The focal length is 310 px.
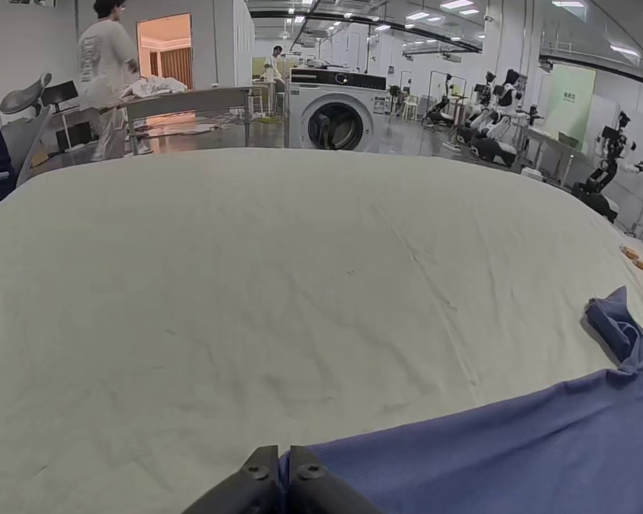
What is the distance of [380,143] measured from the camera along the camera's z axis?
1977 mm

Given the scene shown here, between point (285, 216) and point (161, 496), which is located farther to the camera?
point (285, 216)

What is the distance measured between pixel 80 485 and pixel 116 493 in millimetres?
29

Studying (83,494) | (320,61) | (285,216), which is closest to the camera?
(83,494)

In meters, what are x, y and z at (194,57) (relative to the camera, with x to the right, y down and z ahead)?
(-2.370, -4.211, 5.274)

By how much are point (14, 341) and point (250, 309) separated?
261 mm

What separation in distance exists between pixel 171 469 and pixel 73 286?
0.869ft

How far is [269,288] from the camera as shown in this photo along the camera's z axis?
1.043ft

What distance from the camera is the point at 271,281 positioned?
1.076 feet

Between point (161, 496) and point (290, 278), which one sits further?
point (290, 278)

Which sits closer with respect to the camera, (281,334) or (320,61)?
(281,334)

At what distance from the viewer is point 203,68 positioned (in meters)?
5.426

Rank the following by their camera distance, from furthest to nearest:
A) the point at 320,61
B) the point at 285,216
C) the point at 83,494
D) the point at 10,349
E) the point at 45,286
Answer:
the point at 320,61, the point at 285,216, the point at 45,286, the point at 10,349, the point at 83,494

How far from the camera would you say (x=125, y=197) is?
52.4cm

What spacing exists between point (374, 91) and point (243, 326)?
1908mm

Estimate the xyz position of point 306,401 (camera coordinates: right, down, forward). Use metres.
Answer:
(-0.010, 0.105, 0.210)

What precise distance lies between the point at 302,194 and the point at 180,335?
366 millimetres

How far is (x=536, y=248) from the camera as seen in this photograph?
1.608ft

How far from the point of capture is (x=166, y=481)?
140mm

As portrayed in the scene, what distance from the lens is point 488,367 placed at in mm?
254

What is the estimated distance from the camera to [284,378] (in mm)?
225

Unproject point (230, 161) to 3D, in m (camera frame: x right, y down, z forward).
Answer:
(-0.216, -0.241, 0.731)

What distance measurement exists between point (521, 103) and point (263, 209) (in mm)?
5413
